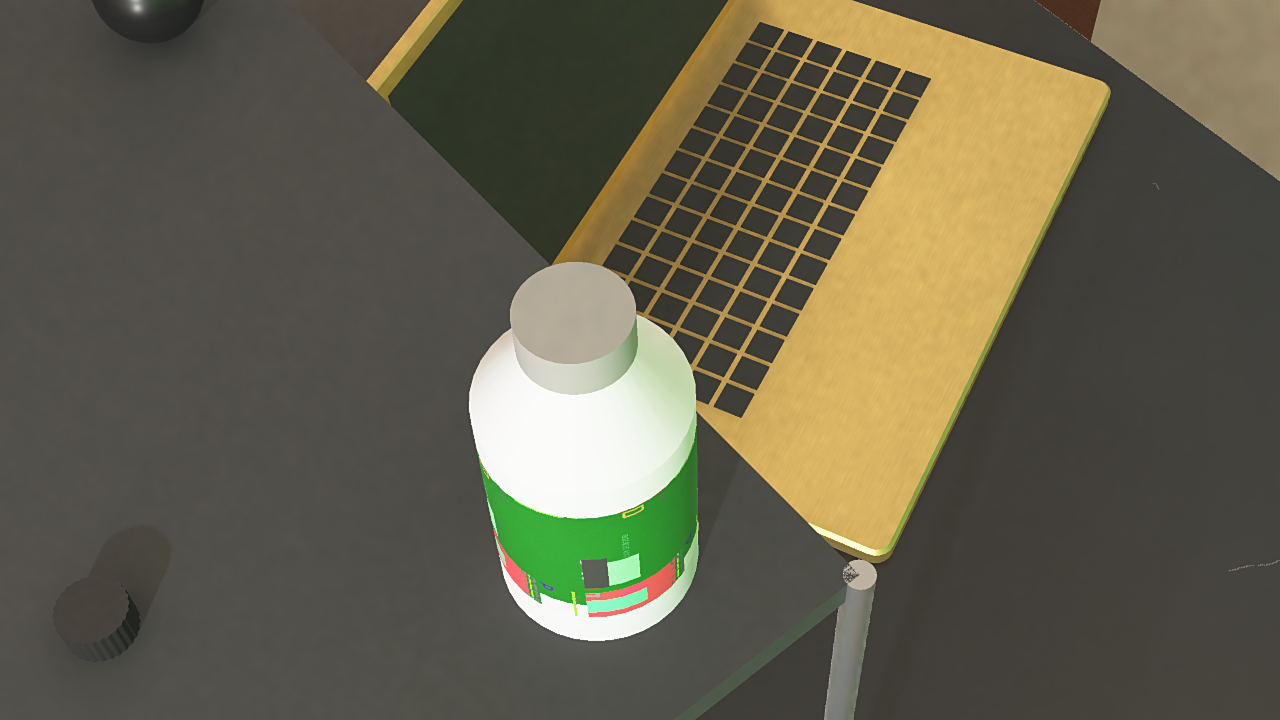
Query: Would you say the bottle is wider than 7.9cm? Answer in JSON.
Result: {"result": false}
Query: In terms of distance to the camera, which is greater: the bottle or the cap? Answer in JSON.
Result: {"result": "cap"}
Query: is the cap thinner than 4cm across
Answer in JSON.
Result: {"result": true}
